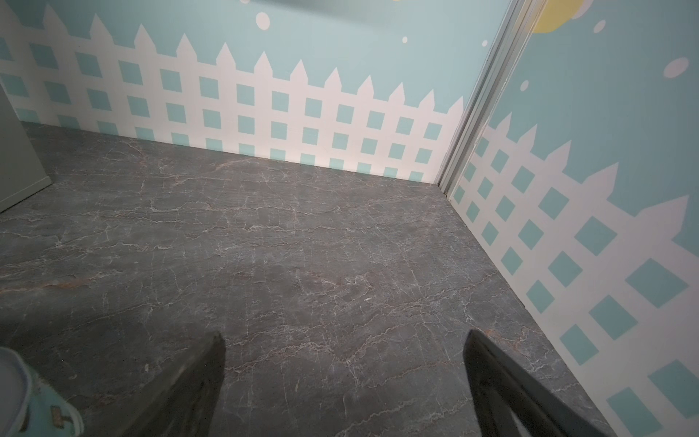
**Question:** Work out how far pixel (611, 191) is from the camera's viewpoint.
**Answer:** 26 cm

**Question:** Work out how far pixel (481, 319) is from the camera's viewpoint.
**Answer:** 26 cm

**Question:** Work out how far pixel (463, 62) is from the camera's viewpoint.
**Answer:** 43 cm

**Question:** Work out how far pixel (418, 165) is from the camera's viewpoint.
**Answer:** 53 cm

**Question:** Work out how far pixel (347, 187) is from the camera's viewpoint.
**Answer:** 43 cm

